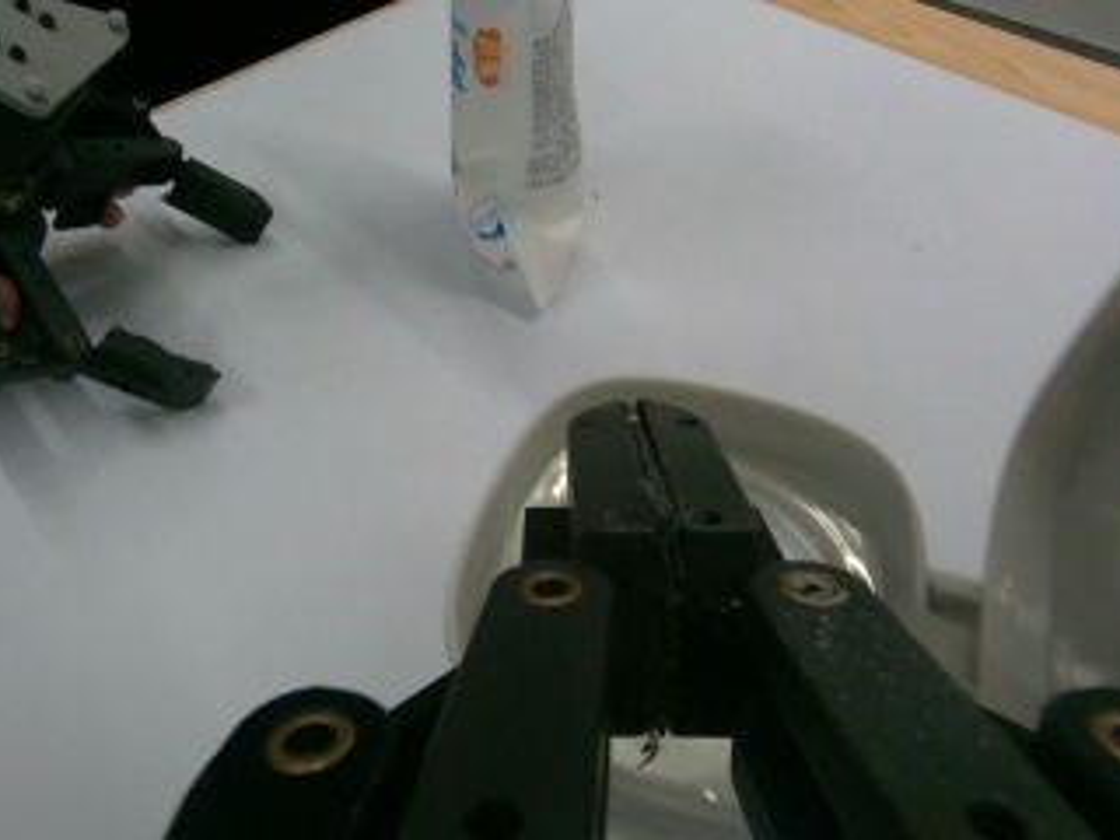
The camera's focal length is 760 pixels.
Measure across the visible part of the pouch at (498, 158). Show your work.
Actual span ≈ 4.6 cm
Edge pixels: (452, 160), (578, 156)
Span in the image = sqrt((578 - 452)^2 + (160 - 156)^2) = 126 px
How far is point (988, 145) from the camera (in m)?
0.355
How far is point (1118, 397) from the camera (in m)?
0.104
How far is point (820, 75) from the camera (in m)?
0.399
